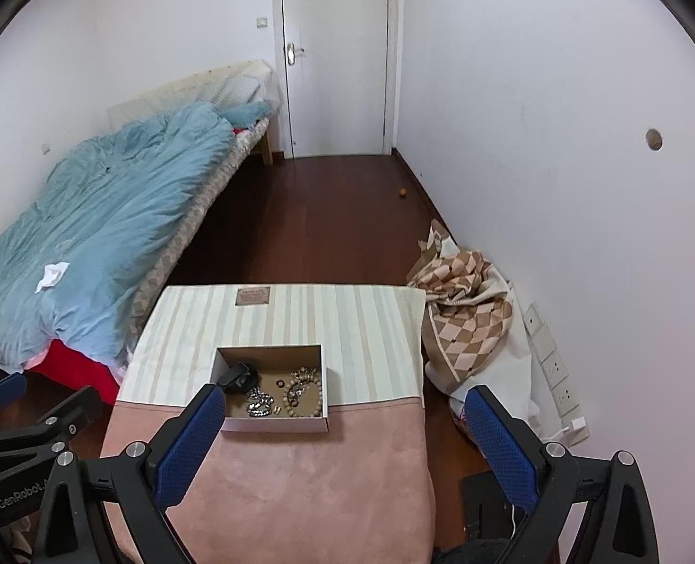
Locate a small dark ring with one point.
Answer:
(279, 383)

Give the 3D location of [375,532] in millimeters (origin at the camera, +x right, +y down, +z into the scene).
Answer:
(39, 338, 287)

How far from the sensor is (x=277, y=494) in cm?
32.5

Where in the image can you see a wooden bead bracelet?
(303, 389)

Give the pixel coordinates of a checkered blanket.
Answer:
(470,309)

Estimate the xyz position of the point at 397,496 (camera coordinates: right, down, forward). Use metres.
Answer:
(0.073, 0.300, 0.325)

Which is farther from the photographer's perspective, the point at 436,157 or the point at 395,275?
the point at 436,157

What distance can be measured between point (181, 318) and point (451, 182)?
131.5cm

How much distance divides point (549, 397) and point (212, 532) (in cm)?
86.4

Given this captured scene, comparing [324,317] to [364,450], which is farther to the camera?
[324,317]

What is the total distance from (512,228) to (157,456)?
40.73 inches

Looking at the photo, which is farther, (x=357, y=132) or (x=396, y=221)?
(x=357, y=132)

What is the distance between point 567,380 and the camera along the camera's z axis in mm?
583

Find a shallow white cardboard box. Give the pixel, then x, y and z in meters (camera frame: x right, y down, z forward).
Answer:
(276, 425), at (-0.101, 0.200, 0.367)

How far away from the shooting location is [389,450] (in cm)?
37.8

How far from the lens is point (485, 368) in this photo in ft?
2.55

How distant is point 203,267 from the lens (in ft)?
4.46

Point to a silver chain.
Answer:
(258, 402)

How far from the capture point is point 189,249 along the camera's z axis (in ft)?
4.80

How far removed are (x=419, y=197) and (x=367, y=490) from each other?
1802mm

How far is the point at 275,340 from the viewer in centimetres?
52.3

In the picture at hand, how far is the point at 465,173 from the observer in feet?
3.85

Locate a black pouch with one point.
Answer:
(238, 378)
